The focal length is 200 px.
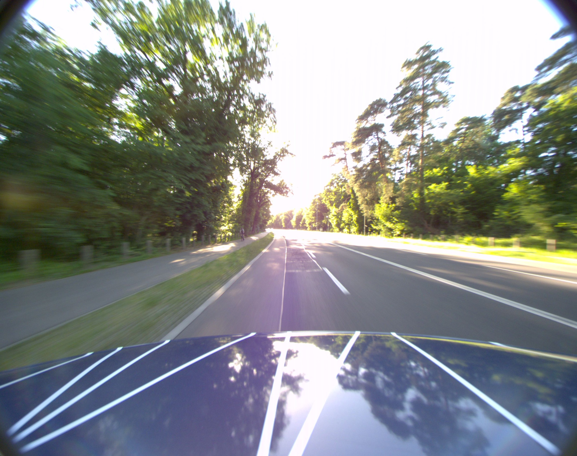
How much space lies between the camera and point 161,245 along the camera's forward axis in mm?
14199

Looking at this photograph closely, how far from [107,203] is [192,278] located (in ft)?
19.7

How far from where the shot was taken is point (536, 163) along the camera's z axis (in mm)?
22880

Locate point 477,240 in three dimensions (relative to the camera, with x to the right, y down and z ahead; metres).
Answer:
(15.51, 0.84, 16.71)

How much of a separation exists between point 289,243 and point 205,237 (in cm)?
866

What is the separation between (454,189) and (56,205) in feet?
131

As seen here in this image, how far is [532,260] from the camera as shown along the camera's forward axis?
8.90 meters

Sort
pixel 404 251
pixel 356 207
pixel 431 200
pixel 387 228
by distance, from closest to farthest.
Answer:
1. pixel 404 251
2. pixel 431 200
3. pixel 387 228
4. pixel 356 207

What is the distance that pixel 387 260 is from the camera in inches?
379

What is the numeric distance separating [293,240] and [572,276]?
21382 millimetres

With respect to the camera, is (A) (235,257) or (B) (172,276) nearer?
(B) (172,276)

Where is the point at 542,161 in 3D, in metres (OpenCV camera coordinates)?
(30.31, -8.27, 24.27)

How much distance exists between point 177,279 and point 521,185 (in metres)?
30.4

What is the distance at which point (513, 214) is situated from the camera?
20.1 meters

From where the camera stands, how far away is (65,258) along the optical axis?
824cm

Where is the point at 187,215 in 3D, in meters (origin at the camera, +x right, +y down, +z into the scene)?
(-7.91, -1.12, 15.68)

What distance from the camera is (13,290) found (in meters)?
5.27

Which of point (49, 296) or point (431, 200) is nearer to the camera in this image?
point (49, 296)

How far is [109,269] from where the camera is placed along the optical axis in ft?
26.2

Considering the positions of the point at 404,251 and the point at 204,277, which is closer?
the point at 204,277

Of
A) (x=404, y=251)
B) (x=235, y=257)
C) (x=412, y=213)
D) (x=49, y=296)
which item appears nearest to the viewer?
(x=49, y=296)

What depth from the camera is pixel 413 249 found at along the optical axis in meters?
13.9

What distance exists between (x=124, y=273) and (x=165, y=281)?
2.25 meters
